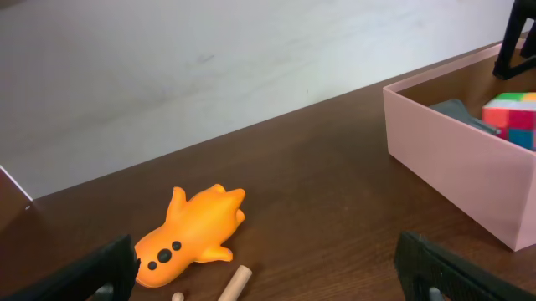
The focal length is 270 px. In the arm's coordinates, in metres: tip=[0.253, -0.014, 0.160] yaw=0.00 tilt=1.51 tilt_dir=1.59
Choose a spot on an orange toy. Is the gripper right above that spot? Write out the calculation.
Orange toy: at (203, 220)
Spot straight below the gripper: below the picture
Offset right in the picture ~ -0.112 m
Offset up in the picture ~ 0.164 m
Picture right, in the arm's axes = (cos(yaw), sin(yaw)) = (cos(0.00), sin(0.00)) = (1.000, 0.000)
Picture up, in the arm's axes = (-sin(yaw), cos(yaw)) = (0.000, 1.000)
Move = offset right * picture right + offset up * picture up = -0.112 * (1.000, 0.000) + 0.164 * (0.000, 1.000) = (-0.112, 0.164) m
Target = tip + move = (0.253, -0.014) + (-0.112, 0.164) = (0.141, 0.150) m
Distance to move = sqrt((-0.112)**2 + 0.164**2) = 0.199 m
Lined up (within 0.02 m)? 0.199 >= 0.02, so no
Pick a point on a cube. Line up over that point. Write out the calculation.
Cube: at (508, 113)
Spot straight below the gripper: below the picture
Offset right in the picture ~ 0.251 m
Offset up in the picture ~ 0.223 m
Picture right, in the arm's axes = (cos(yaw), sin(yaw)) = (cos(0.00), sin(0.00)) = (1.000, 0.000)
Picture up, in the arm's axes = (-sin(yaw), cos(yaw)) = (0.000, 1.000)
Move = offset right * picture right + offset up * picture up = 0.251 * (1.000, 0.000) + 0.223 * (0.000, 1.000) = (0.251, 0.223) m
Target = tip + move = (0.253, -0.014) + (0.251, 0.223) = (0.504, 0.209) m
Distance to move = sqrt(0.251**2 + 0.223**2) = 0.336 m
Lined up before the move (within 0.02 m)? 0.336 >= 0.02, so no
